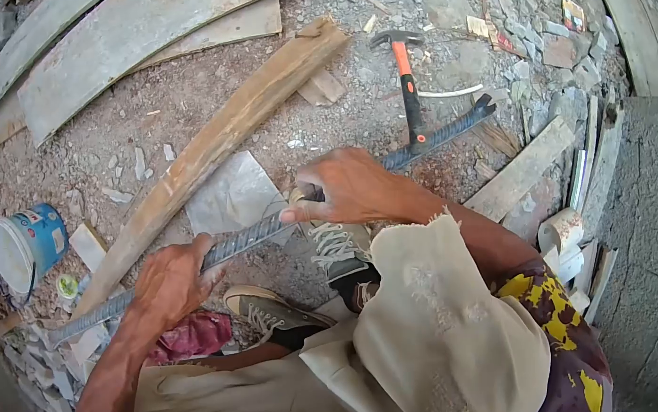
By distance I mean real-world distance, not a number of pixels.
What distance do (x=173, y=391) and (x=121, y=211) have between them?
43.9cm

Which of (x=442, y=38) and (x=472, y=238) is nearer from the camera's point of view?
(x=472, y=238)

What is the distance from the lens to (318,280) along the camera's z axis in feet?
1.98

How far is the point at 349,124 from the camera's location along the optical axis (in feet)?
1.64

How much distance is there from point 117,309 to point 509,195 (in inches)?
27.33

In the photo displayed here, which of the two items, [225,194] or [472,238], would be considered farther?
[225,194]

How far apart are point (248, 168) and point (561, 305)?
1.678ft

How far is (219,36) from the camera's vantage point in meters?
0.41

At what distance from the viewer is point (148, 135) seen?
1.620 feet

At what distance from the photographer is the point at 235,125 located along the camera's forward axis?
41.7 centimetres

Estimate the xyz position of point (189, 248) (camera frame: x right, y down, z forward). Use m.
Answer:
(-0.157, 0.048, 0.299)

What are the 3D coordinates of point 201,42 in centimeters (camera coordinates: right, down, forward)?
(-21.7, -28.8, 41.4)

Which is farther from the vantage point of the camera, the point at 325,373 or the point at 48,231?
the point at 48,231

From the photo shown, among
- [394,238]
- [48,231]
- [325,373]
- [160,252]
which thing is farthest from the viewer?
[48,231]

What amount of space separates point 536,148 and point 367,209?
1.440 feet

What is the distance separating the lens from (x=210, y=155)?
1.423 feet

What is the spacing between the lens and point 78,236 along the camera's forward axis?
1.699 feet

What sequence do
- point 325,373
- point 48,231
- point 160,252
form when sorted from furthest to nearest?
point 48,231 > point 160,252 > point 325,373

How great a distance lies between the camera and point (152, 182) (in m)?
0.53

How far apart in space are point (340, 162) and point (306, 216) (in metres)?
0.07

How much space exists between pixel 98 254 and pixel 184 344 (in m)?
0.31

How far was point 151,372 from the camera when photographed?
1.063ft

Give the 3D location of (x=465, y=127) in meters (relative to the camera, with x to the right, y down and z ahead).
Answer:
(0.212, -0.119, 0.401)
